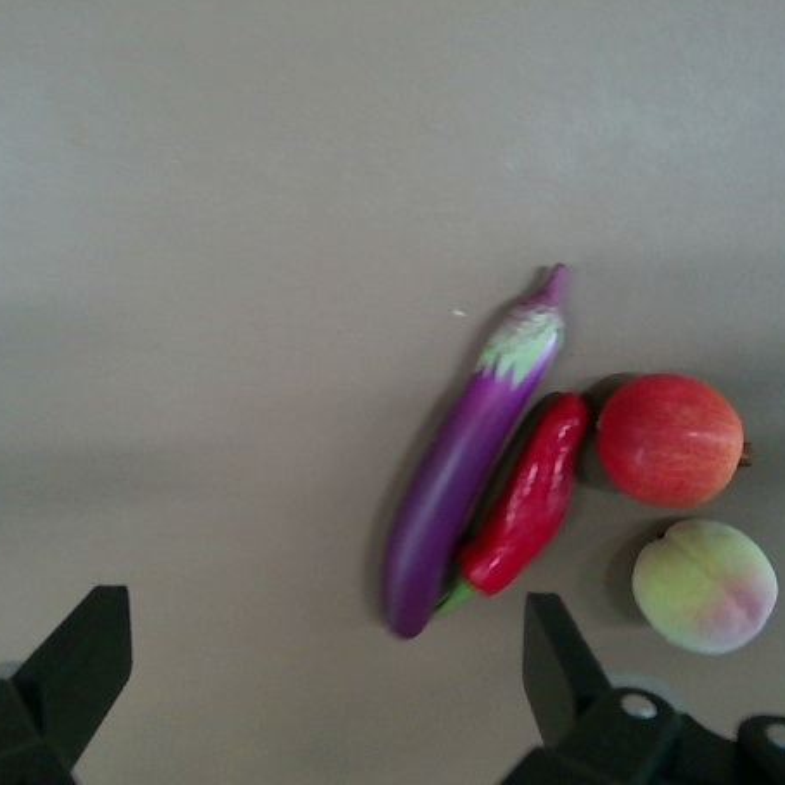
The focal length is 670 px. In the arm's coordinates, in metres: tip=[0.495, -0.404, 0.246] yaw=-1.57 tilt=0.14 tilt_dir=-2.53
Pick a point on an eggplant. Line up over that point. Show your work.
Eggplant: pixel (521, 351)
Going straight down, the gripper lands at: (320, 397)
Error right in the image: about 0.114 m
Error up in the image: about 0.030 m
Image right, in the arm's axes = (cos(yaw), sin(yaw)) = (cos(-1.57), sin(-1.57)) = (0.001, -1.000)
Image up, in the arm's axes = (-sin(yaw), cos(yaw)) = (1.000, 0.001)
Move = error right * image right + error up * image up = 0.114 * (0.001, -1.000) + 0.030 * (1.000, 0.001) = (0.030, -0.114) m
Goal = tip + move = (0.495, -0.404) + (0.030, -0.114) = (0.525, -0.518) m
Distance to move = sqrt(0.030^2 + (-0.114)^2) = 0.118 m
Lined up to begin with (within 0.02 m)? 0.118 >= 0.02, so no
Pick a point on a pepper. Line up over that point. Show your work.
Pepper: pixel (524, 517)
Going straight down, the gripper lands at: (320, 397)
Error right in the image: about 0.120 m
Error up in the image: about -0.072 m
Image right, in the arm's axes = (cos(yaw), sin(yaw)) = (cos(-1.57), sin(-1.57)) = (0.001, -1.000)
Image up, in the arm's axes = (-sin(yaw), cos(yaw)) = (1.000, 0.001)
Move = error right * image right + error up * image up = 0.120 * (0.001, -1.000) + (-0.072) * (1.000, 0.001) = (-0.072, -0.120) m
Goal = tip + move = (0.495, -0.404) + (-0.072, -0.120) = (0.423, -0.524) m
Distance to move = sqrt((-0.072)^2 + (-0.120)^2) = 0.140 m
Lined up to begin with (within 0.02 m)? 0.140 >= 0.02, so no
